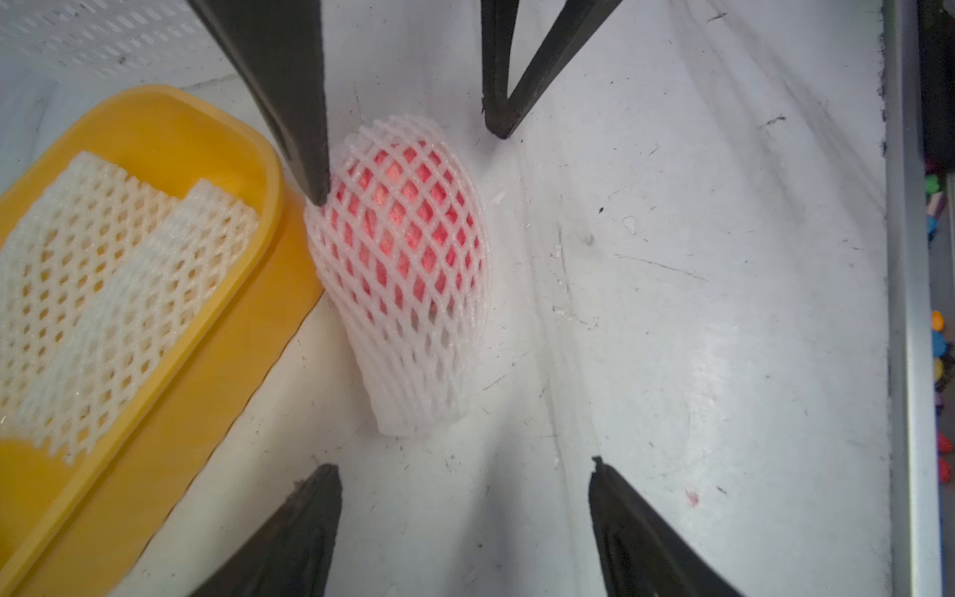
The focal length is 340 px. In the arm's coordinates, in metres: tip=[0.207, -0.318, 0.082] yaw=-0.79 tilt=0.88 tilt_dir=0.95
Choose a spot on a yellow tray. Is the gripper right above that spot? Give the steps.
Yellow tray: at (81, 515)
Spot straight below the gripper: (498, 469)
Offset right in the image ≈ -0.148 m
Offset up in the image ≈ -0.012 m
Image right, in the arm's axes = (cos(yaw), sin(yaw)) = (cos(-0.79), sin(-0.79)) = (0.704, -0.710)
Image up, in the arm's axes = (-sin(yaw), cos(yaw)) = (0.710, 0.704)
Move = offset right × image right + offset up × image up = -0.148 × (0.704, -0.710) + (-0.012) × (0.710, 0.704) = (-0.113, 0.097) m
New position = tip + move = (0.207, -0.318) + (-0.113, 0.097) = (0.094, -0.221) m
Length of the move = √((-0.113)² + 0.097²) = 0.149 m
Lined up (within 0.02 m)? 0.149 ≥ 0.02, so no
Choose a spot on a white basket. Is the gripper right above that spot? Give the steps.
White basket: at (121, 44)
Spot straight below the gripper: (498, 469)
Offset right in the image ≈ -0.254 m
Offset up in the image ≈ 0.260 m
Image right, in the arm's axes = (cos(yaw), sin(yaw)) = (cos(-0.79), sin(-0.79)) = (0.704, -0.710)
Image up, in the arm's axes = (-sin(yaw), cos(yaw)) = (0.710, 0.704)
Move = offset right × image right + offset up × image up = -0.254 × (0.704, -0.710) + 0.260 × (0.710, 0.704) = (0.006, 0.363) m
New position = tip + move = (0.207, -0.318) + (0.006, 0.363) = (0.213, 0.045) m
Length of the move = √(0.006² + 0.363²) = 0.363 m
Lined up (within 0.02 m)? 0.363 ≥ 0.02, so no
